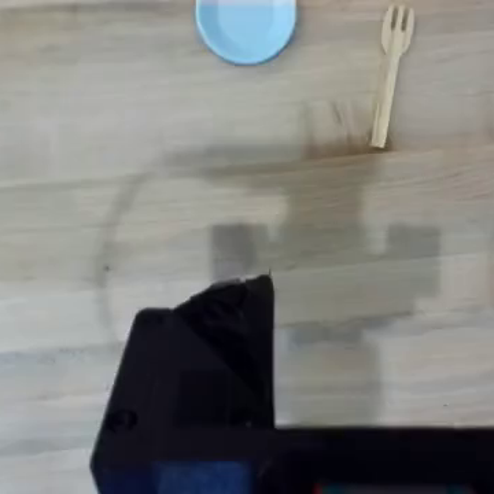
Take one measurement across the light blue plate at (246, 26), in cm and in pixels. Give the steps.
True size ~ 7.3 cm
Edges: (199, 32), (292, 32)
Size in pixels = 292 - 199 = 93 px
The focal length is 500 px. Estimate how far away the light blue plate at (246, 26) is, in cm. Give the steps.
Depth = focal length * true size / size in pixels = 500 * 7.3 / 93 = 39.2 cm
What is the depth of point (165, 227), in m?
0.421
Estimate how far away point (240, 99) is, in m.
0.411
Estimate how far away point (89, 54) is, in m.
0.403
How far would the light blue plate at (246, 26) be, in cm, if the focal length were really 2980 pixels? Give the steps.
Depth = focal length * true size / size in pixels = 2980 * 7.3 / 93 = 233.9 cm
